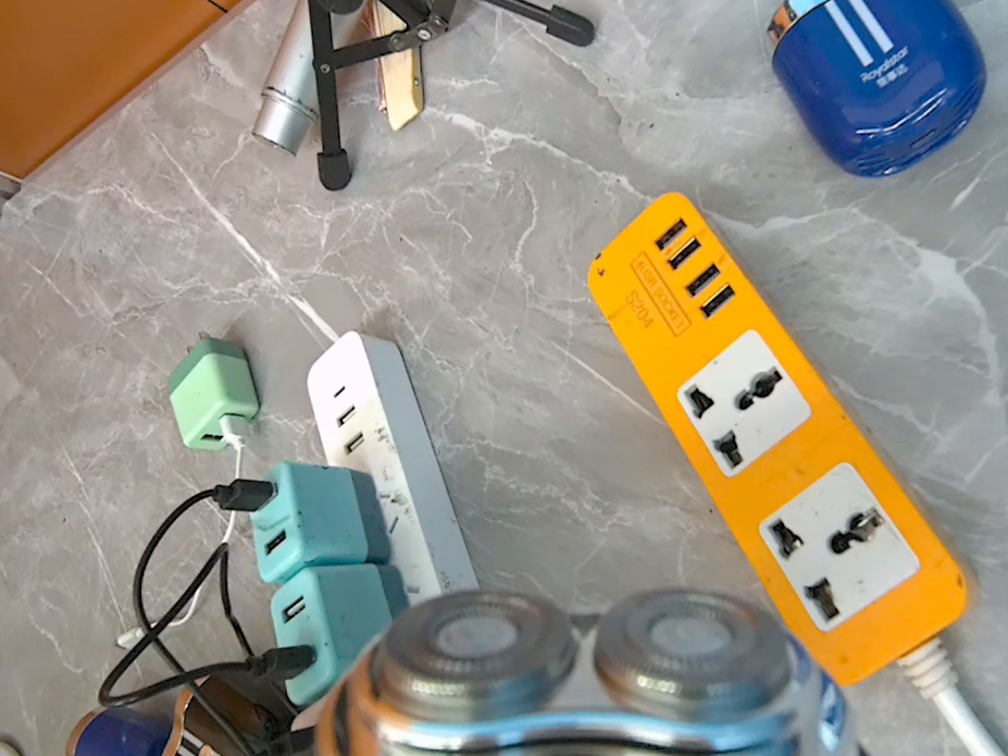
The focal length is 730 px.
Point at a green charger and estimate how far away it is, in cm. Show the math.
Position in the image: (210, 396)
Edge pixels: (198, 340), (229, 447)
Size in the image = sqrt((229 - 198)^2 + (447 - 340)^2) = 111 px
True size: about 5.9 cm
Distance = focal length * true size / size in the image = 730 * 5.9 / 111 = 38.8 cm
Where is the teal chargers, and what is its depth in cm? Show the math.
Position in the image: (319, 521)
Edge pixels: (252, 530), (379, 504)
Size in the image = sqrt((379 - 252)^2 + (530 - 504)^2) = 130 px
True size: about 4.9 cm
Distance = focal length * true size / size in the image = 730 * 4.9 / 130 = 27.5 cm
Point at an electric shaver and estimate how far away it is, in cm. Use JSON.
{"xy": [585, 733], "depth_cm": 6.4}
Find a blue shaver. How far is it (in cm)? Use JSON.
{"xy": [879, 53], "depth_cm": 23.6}
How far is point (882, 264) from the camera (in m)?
0.25
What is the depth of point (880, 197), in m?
0.26
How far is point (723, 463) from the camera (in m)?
0.23
